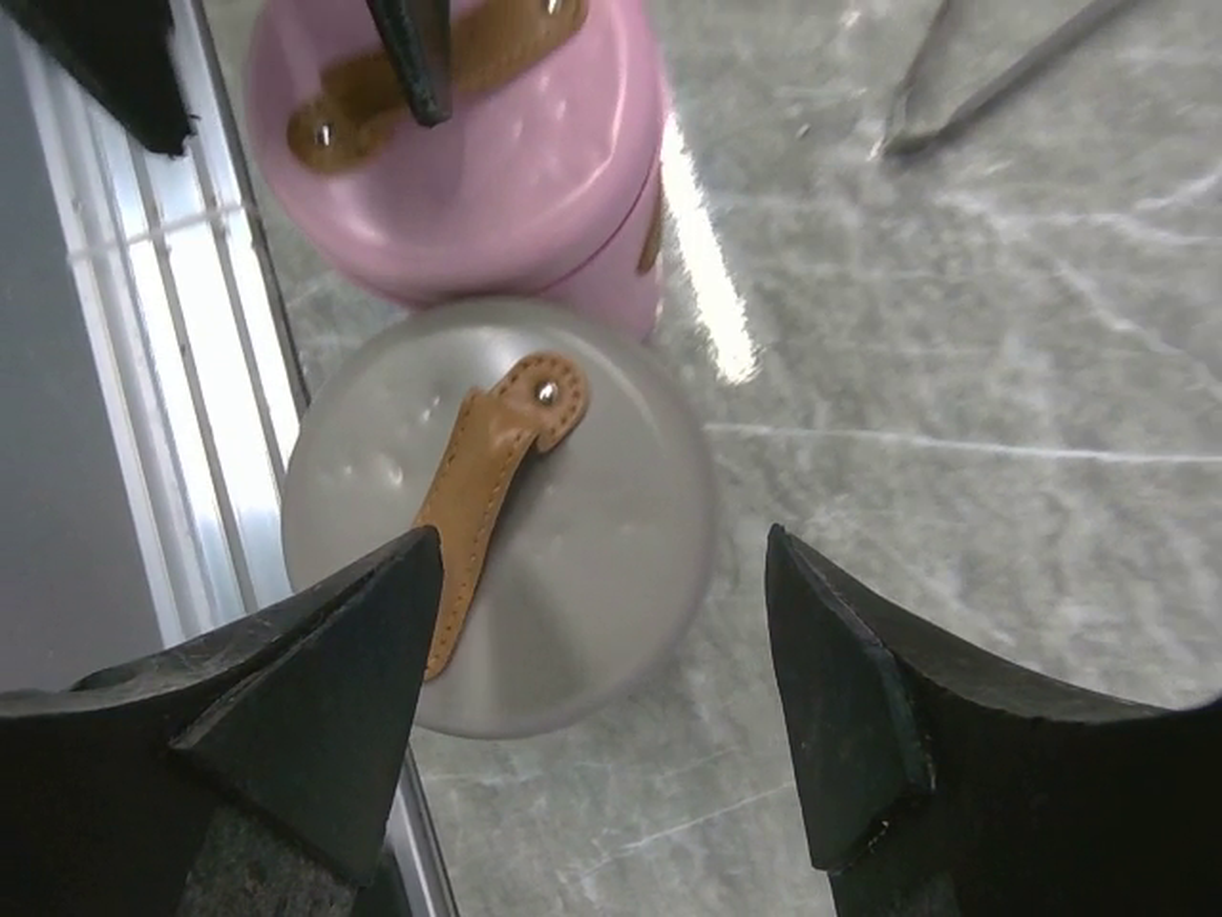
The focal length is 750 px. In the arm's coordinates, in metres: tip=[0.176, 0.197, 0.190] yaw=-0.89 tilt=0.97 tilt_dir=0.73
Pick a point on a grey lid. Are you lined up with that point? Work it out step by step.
Grey lid: pixel (596, 574)
Where the gripper would land, going straight down: (608, 545)
Gap right in the picture ≈ -0.003 m
Gap up in the picture ≈ -0.007 m
Picture right, in the arm's axes = (cos(yaw), sin(yaw)) = (cos(-0.89), sin(-0.89)) = (0.629, -0.777)
Picture up, in the arm's axes = (-sin(yaw), cos(yaw)) = (0.777, 0.629)
Move = gap right × picture right + gap up × picture up = -0.003 × (0.629, -0.777) + (-0.007) × (0.777, 0.629) = (-0.007, -0.002) m
New position = tip + move = (0.176, 0.197) + (-0.007, -0.002) = (0.169, 0.195) m
Distance to move = √((-0.007)² + (-0.002)²) = 0.007 m
Lined up (within 0.02 m)? 0.007 < 0.02, so yes
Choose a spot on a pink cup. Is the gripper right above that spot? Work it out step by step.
Pink cup: pixel (527, 195)
Where the gripper would land, going straight down: (608, 545)
Gap right in the picture ≈ -0.019 m
Gap up in the picture ≈ 0.083 m
Picture right, in the arm's axes = (cos(yaw), sin(yaw)) = (cos(-0.89), sin(-0.89)) = (0.629, -0.777)
Picture up, in the arm's axes = (-sin(yaw), cos(yaw)) = (0.777, 0.629)
Move = gap right × picture right + gap up × picture up = -0.019 × (0.629, -0.777) + 0.083 × (0.777, 0.629) = (0.053, 0.067) m
New position = tip + move = (0.176, 0.197) + (0.053, 0.067) = (0.229, 0.264) m
Distance to move = √(0.053² + 0.067²) = 0.085 m
Lined up (within 0.02 m)? 0.085 ≥ 0.02, so no
